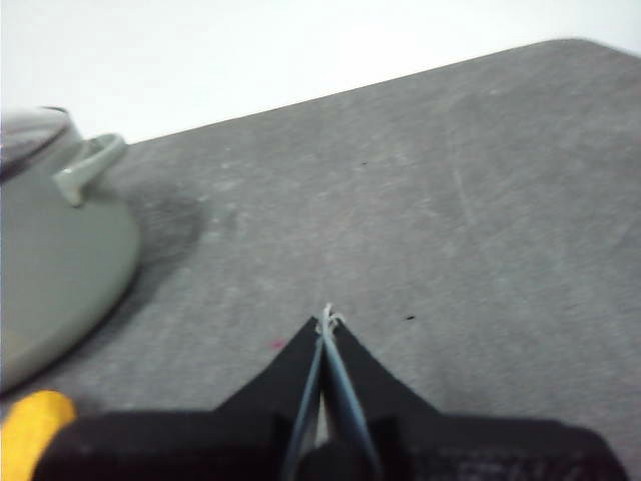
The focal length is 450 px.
the pot @ (70, 232) L/R	left
the pot @ (70, 232) distance along gripper axis	18.6 centimeters
